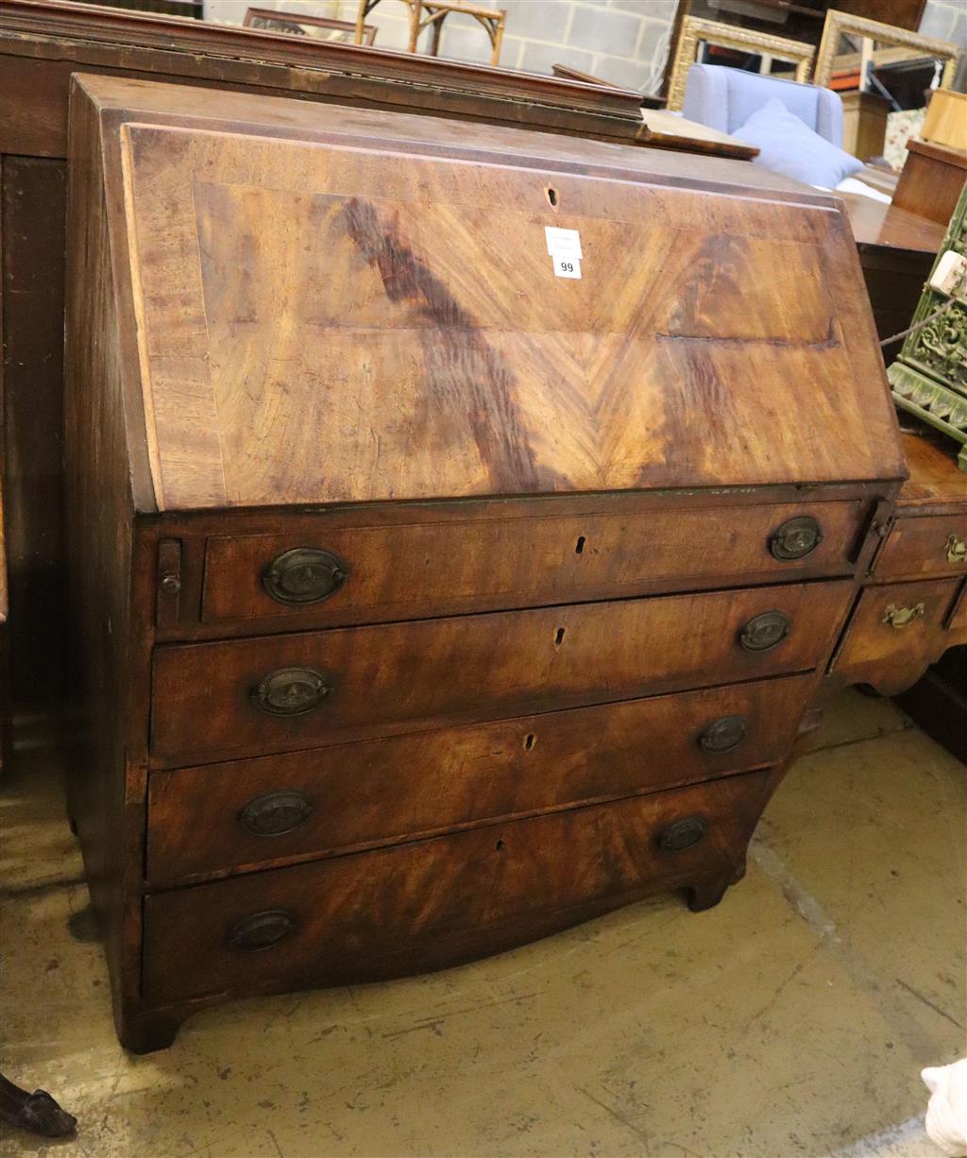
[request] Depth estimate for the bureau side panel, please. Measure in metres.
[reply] 1.88m
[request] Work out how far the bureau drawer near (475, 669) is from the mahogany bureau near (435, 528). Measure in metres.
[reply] 0.23m
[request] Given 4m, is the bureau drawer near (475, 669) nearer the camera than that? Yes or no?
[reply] yes
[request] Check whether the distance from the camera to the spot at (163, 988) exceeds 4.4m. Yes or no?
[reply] no
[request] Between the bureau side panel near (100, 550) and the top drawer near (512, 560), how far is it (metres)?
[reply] 0.50m
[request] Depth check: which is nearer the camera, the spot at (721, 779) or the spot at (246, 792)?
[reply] the spot at (246, 792)
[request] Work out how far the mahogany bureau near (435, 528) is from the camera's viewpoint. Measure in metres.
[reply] 1.77m
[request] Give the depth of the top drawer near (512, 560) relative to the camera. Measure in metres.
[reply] 1.85m
